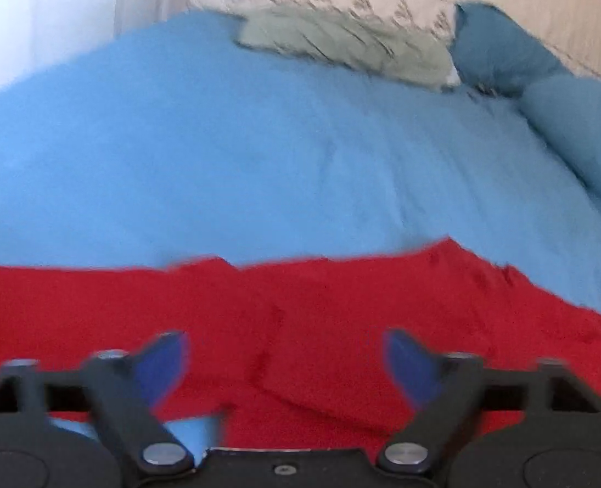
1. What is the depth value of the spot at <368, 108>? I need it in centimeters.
The camera is 78.3 cm from the spot at <368, 108>.
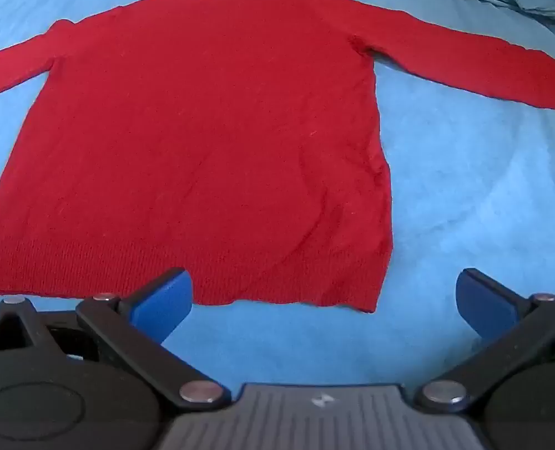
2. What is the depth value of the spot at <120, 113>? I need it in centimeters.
The camera is 39.8 cm from the spot at <120, 113>.
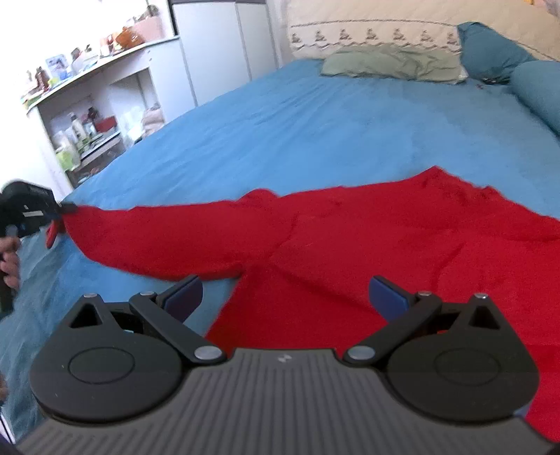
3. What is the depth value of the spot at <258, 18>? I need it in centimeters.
The camera is 125.1 cm from the spot at <258, 18>.
